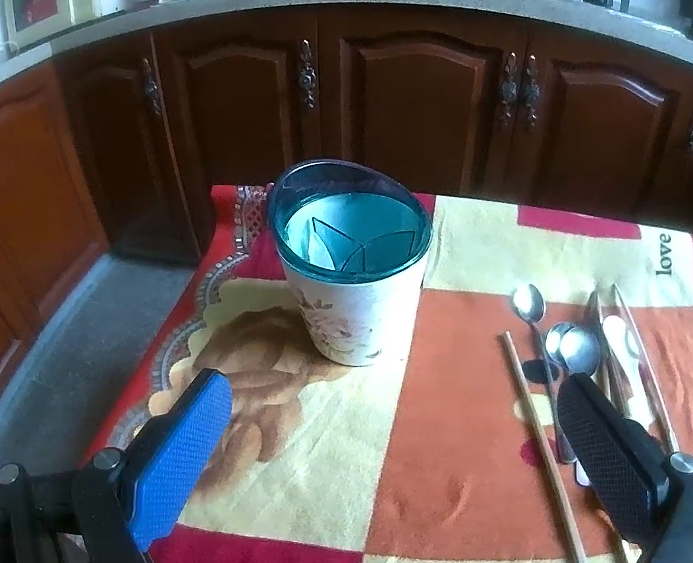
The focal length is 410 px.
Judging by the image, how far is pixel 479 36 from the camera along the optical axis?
2.024ft

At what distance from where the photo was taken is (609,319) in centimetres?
34.4

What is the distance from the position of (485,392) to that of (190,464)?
0.935 ft

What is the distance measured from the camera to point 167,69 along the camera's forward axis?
783mm

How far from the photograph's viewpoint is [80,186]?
1.042 m

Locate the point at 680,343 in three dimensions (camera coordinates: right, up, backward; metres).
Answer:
(0.360, -0.072, -0.328)

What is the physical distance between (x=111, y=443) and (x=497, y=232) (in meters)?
0.443

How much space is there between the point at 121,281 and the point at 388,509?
1.256 metres

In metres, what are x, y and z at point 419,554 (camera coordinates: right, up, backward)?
(0.044, -0.186, -0.228)

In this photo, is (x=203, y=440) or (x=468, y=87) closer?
(x=203, y=440)

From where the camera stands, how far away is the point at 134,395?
338 millimetres

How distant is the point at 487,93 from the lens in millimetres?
691

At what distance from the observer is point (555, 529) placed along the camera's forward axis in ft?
0.739

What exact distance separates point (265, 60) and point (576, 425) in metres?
0.848

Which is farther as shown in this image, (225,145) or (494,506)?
(225,145)

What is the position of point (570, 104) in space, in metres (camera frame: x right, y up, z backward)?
(0.431, 0.349, -0.653)

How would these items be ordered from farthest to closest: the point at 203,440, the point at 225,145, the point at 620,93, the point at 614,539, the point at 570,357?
the point at 225,145 > the point at 620,93 > the point at 570,357 > the point at 614,539 > the point at 203,440

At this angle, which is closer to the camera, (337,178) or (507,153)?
(337,178)

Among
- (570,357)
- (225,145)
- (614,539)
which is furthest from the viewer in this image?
(225,145)

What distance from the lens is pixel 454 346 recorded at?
36.1 centimetres

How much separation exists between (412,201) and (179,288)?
1.037 meters

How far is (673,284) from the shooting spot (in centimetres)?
36.5

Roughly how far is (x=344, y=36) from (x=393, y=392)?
2.160 feet
